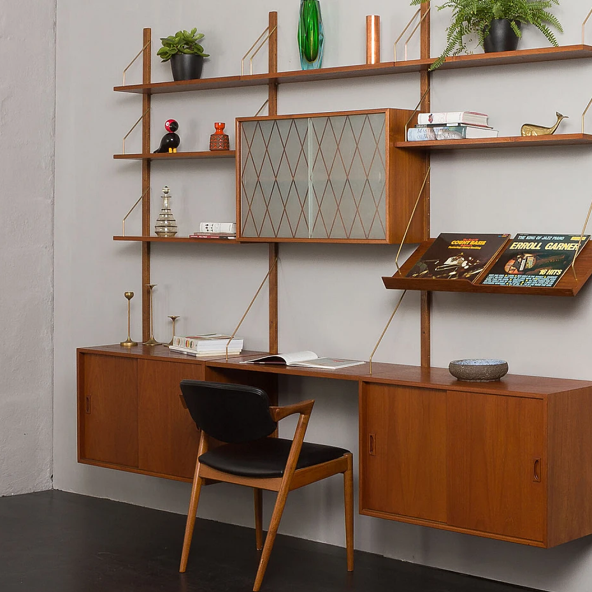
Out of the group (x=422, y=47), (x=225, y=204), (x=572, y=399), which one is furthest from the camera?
(x=225, y=204)

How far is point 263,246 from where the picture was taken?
501 cm

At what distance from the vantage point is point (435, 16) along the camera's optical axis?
4.32m

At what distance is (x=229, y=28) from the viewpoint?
5.11 metres

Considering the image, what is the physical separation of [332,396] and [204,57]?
1873mm

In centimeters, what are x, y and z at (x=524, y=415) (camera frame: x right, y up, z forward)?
(81, -42, 356)

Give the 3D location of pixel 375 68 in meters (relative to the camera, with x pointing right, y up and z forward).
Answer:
(0.34, 0.99, 4.36)

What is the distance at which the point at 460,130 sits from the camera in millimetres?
3980

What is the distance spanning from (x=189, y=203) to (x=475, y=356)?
187cm

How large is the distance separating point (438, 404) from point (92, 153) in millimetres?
2878

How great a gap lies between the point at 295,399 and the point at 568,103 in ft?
6.30

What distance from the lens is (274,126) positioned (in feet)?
15.1

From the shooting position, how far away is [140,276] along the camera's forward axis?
5585mm

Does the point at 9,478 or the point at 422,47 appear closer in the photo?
the point at 422,47

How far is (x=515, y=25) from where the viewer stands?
3.96 metres

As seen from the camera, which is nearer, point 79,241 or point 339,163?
point 339,163

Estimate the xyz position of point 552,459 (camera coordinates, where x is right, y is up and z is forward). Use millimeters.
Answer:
(903, -575, 3530)

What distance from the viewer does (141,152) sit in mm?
5492

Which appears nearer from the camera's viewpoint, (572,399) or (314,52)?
(572,399)

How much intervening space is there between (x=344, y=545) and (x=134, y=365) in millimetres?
1339

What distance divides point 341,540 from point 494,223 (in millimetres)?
1658

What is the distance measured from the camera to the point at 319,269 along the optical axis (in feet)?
15.7

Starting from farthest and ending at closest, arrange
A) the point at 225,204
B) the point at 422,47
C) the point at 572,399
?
the point at 225,204 → the point at 422,47 → the point at 572,399
